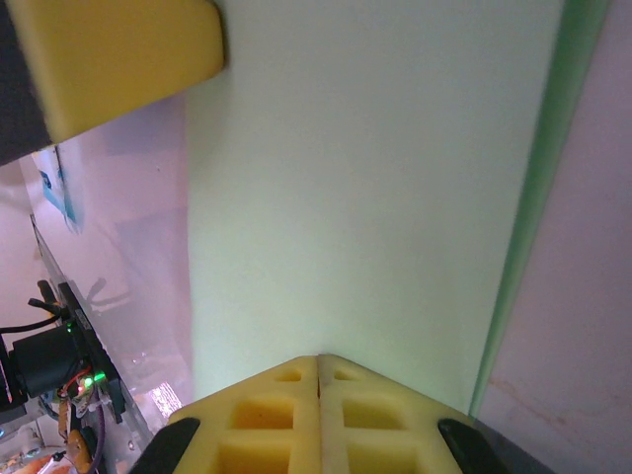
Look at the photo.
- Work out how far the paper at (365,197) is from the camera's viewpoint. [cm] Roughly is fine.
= 7
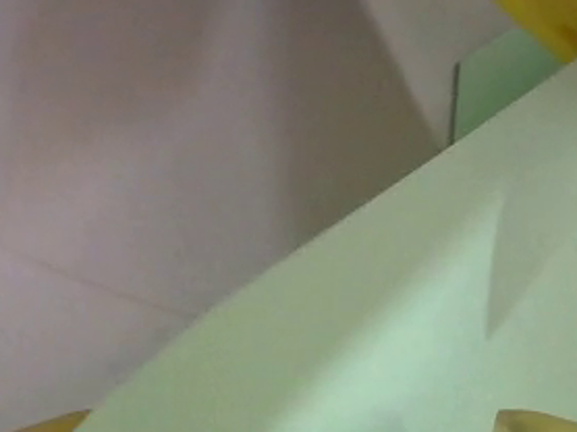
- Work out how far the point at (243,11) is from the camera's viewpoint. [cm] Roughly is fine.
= 14
